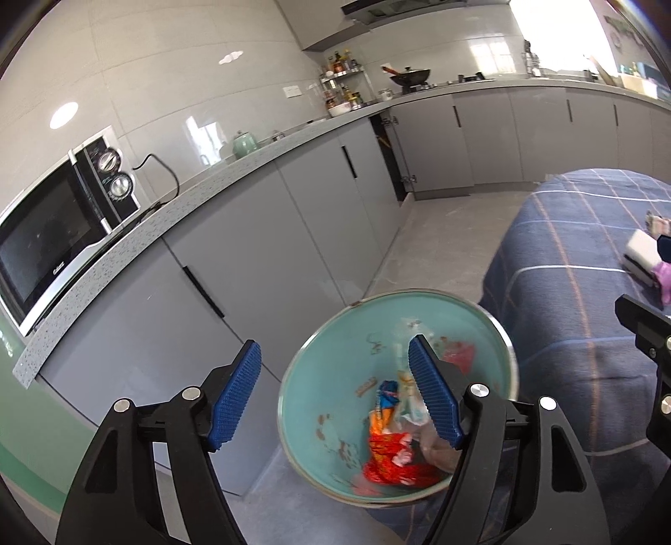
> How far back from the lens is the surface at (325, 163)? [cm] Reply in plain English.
The camera sees the surface at (325, 163) at a depth of 89.8 cm.
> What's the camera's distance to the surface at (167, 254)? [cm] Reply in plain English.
The surface at (167, 254) sits 45.7 cm from the camera.
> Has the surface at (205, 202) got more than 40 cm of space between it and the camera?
Yes
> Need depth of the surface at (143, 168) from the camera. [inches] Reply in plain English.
The camera sees the surface at (143, 168) at a depth of 32.6 in.
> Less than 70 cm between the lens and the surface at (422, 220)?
No
